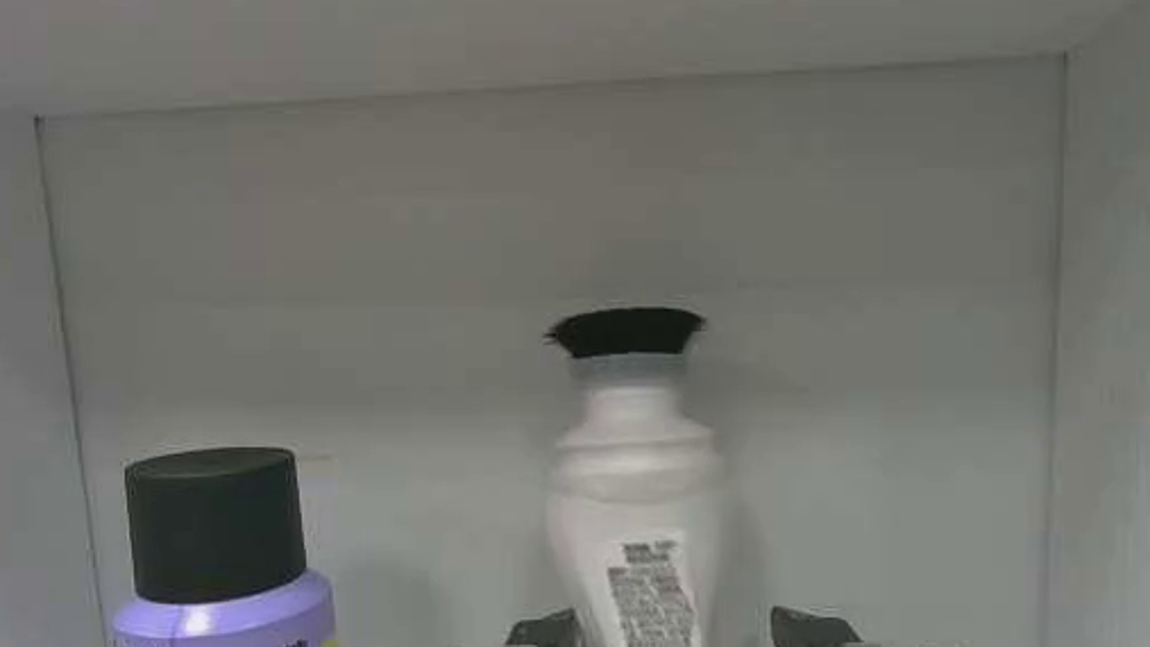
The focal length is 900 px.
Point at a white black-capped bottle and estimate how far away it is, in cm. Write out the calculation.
Location: (631, 525)
Opposite edges: (547, 514), (722, 509)
Size in the image = sqrt((722 - 547)^2 + (514 - 509)^2) = 175 px
Actual size ≈ 3.7 cm
Distance = focal length * actual size / size in the image = 900 * 3.7 / 175 = 19.0 cm
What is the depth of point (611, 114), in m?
0.223
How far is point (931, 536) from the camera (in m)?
0.235
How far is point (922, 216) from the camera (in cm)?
22.1
